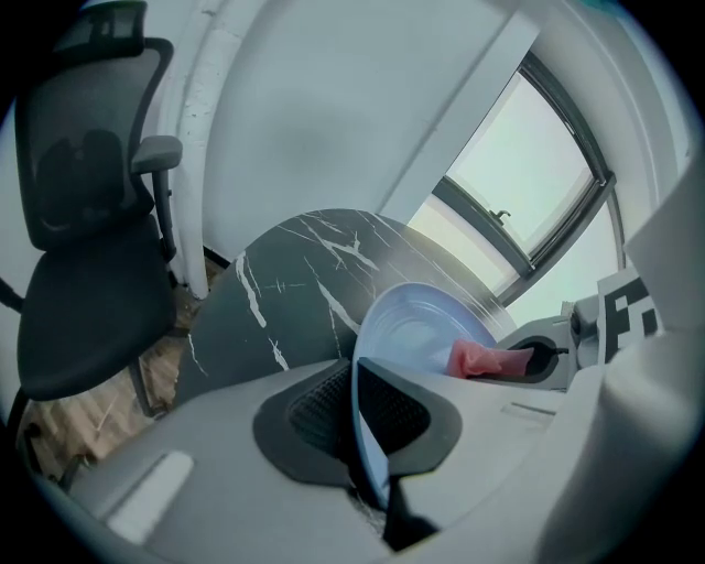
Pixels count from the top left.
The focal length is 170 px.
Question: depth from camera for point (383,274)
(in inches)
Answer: Around 9.1 inches.

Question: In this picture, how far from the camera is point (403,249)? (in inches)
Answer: 13.3 inches or so.

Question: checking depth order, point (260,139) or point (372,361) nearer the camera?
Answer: That's point (372,361).

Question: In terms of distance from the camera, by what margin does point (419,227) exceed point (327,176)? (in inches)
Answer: by 13.3 inches

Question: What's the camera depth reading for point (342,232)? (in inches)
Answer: It's roughly 10.3 inches from the lens.

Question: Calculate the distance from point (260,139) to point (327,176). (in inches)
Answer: Just about 10.8 inches.

